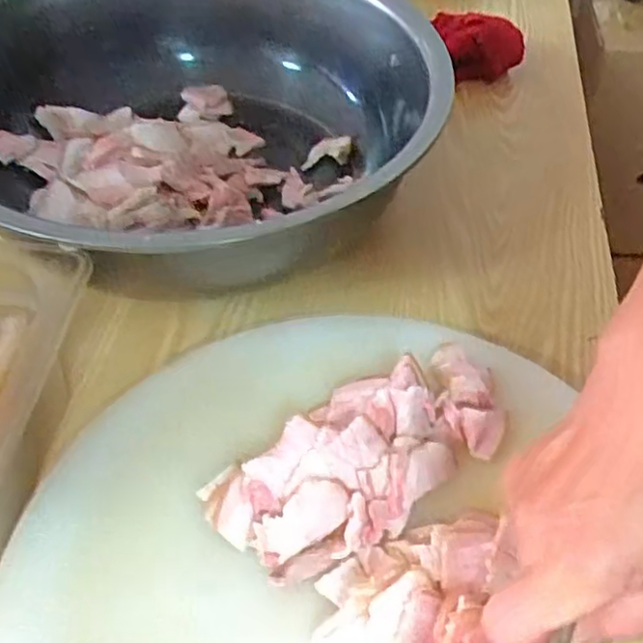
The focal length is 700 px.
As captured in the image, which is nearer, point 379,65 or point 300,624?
point 300,624

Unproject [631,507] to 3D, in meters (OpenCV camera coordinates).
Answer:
(0.117, 0.070, 0.255)

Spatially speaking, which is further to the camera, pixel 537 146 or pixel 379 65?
pixel 537 146

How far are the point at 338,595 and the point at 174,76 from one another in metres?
0.458

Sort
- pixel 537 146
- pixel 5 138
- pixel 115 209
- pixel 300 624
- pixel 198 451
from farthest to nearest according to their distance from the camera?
pixel 537 146 > pixel 5 138 > pixel 115 209 > pixel 198 451 > pixel 300 624

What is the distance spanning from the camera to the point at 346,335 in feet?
1.491

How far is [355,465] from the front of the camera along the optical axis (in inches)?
14.42

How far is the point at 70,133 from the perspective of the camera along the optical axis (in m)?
0.574

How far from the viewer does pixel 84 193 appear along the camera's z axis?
495 mm

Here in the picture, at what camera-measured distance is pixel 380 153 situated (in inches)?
22.45

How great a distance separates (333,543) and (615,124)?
73.5cm

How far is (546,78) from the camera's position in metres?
0.717

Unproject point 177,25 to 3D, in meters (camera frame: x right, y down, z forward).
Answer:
(-0.121, -0.249, 0.599)

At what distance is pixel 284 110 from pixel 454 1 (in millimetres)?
398

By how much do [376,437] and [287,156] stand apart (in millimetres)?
359

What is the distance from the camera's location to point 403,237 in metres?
0.503

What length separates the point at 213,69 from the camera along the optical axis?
2.040 feet

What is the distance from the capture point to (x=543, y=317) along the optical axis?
0.515m

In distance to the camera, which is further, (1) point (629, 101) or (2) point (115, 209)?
(1) point (629, 101)

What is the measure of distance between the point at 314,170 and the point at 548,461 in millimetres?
358

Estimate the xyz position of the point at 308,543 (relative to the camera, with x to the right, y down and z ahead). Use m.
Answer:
(-0.006, 0.112, 0.351)

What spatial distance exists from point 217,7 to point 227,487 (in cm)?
42.9

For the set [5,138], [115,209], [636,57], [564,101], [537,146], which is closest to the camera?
[115,209]
